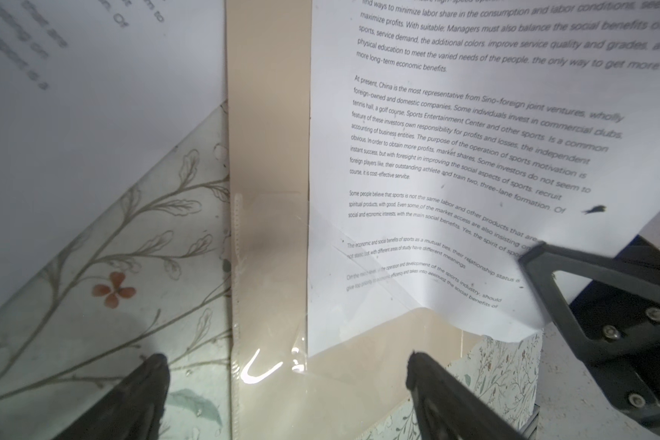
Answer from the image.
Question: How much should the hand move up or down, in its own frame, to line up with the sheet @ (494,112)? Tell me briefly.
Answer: The gripper should go 0.076 m up.

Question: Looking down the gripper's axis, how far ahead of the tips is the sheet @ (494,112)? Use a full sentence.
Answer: Counting only the direction the gripper points, the sheet @ (494,112) is ahead of the jaw tips by 0.090 m.

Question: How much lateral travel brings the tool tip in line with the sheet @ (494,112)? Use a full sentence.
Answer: Compared with the fingertips, the sheet @ (494,112) sits off to the side by 0.116 m right.

